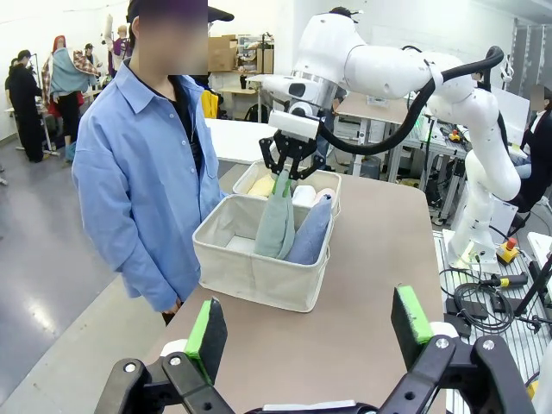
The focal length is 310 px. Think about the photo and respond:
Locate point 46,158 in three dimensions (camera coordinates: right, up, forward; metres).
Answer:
(-3.326, 0.765, 3.643)

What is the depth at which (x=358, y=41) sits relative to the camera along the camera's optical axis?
0.493 meters

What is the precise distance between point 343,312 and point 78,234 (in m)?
2.435

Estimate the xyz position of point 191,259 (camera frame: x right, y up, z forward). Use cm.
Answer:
(-24.2, -13.9, 87.4)

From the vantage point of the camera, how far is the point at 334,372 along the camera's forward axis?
543 mm

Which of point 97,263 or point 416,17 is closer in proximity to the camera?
point 97,263

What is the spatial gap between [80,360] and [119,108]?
1.439 m

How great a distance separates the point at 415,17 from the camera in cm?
349.9

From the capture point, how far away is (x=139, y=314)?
1662mm

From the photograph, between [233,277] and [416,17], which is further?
[416,17]

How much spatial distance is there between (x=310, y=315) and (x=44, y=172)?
4127mm

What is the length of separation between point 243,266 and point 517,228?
2509 millimetres

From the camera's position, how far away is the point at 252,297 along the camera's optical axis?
2.262ft

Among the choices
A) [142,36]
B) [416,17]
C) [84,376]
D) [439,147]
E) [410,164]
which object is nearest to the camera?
[142,36]

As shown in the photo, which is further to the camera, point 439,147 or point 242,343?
point 439,147

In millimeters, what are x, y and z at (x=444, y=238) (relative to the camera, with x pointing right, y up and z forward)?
(688, -112, 1138)

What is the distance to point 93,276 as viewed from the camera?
1905 mm

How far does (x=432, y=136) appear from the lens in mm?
2481

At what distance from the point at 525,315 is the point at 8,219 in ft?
13.091

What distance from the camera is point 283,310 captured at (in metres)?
0.674

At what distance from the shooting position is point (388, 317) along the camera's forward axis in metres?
0.656

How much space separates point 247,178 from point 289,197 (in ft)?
1.124

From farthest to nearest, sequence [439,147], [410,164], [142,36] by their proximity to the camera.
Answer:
[410,164] > [439,147] > [142,36]
